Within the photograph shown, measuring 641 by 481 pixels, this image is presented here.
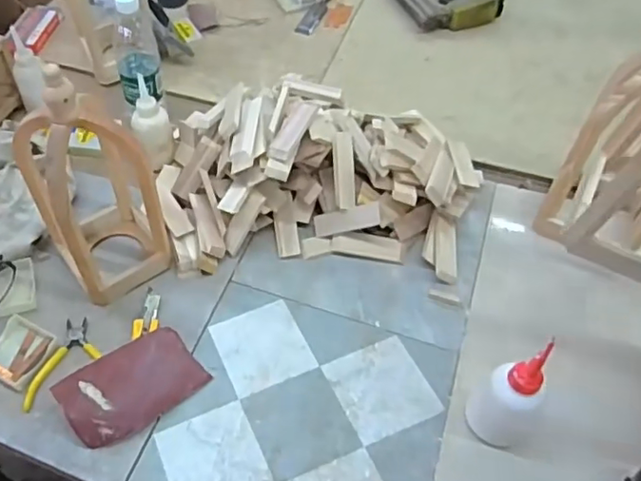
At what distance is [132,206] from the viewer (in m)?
0.78

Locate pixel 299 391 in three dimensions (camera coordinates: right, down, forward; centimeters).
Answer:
(-2.8, 17.8, 66.9)

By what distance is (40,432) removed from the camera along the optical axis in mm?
606

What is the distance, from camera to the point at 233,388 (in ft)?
2.16

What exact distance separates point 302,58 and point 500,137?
0.37 metres

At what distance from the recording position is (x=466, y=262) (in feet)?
2.63

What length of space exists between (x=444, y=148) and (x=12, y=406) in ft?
2.18

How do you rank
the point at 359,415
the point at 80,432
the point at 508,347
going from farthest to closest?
the point at 508,347, the point at 359,415, the point at 80,432

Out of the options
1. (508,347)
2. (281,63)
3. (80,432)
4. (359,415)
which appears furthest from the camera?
(281,63)

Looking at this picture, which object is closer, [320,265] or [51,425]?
[51,425]

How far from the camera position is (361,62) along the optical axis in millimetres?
1049

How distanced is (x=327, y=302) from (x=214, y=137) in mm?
276

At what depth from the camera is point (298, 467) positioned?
61.7 centimetres

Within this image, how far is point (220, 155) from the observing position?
775mm

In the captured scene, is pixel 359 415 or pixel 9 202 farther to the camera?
pixel 9 202

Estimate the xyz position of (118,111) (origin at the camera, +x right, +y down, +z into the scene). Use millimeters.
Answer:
(-373, -236, 1008)

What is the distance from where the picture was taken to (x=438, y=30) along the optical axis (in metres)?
1.12

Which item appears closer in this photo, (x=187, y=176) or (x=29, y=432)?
(x=29, y=432)

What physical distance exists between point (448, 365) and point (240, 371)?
250 millimetres

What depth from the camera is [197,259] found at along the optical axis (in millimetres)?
752

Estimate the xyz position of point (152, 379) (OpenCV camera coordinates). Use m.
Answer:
(-0.196, 0.161, 0.635)

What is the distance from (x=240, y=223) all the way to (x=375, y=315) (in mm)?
213

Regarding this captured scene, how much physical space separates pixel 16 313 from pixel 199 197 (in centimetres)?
28.1
